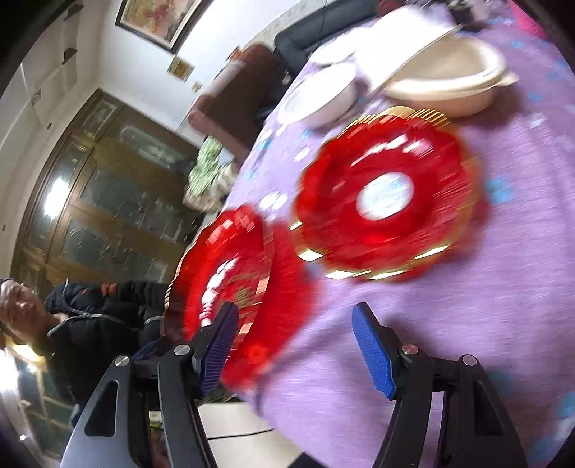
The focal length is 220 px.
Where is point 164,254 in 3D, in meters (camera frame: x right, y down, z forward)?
(-1.764, 0.087, 2.678)

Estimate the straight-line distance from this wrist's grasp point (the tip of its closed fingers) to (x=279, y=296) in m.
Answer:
0.060

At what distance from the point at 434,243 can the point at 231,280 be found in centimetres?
20.6

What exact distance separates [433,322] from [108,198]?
3.230 meters

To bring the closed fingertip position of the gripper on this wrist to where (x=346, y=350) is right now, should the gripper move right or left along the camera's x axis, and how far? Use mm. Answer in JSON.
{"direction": "right", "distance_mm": 33}

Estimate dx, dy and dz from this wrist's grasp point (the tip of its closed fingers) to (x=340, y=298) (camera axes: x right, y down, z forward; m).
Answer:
(0.032, -0.002, 0.019)

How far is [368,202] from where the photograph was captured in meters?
0.165

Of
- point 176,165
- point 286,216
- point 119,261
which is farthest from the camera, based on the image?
point 176,165

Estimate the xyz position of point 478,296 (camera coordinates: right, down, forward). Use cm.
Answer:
(10.1, 2.6, 8.7)

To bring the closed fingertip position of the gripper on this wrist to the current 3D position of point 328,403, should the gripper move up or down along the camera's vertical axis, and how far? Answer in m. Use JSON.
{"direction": "down", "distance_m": 0.064}

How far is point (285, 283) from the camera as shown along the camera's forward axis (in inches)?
7.42

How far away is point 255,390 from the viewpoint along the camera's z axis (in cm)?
15.7

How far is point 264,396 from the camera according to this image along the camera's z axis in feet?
0.486

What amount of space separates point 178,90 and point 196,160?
3.863 feet

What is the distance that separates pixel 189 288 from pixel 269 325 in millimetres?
160

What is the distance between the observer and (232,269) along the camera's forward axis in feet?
0.824

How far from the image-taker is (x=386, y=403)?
0.312ft

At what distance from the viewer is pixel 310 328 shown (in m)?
0.152

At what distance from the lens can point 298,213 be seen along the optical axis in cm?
19.2

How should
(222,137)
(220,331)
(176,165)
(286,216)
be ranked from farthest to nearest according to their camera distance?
(176,165), (222,137), (286,216), (220,331)

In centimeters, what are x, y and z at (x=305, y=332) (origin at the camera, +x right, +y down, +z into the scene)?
(0.9, 6.2, 15.4)

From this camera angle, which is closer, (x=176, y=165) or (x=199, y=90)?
(x=199, y=90)

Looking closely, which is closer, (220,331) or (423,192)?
(220,331)

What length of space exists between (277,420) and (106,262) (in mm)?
3094

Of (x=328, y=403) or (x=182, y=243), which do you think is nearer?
(x=328, y=403)

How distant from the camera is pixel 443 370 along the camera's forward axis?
6.1 centimetres

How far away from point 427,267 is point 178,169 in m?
3.360
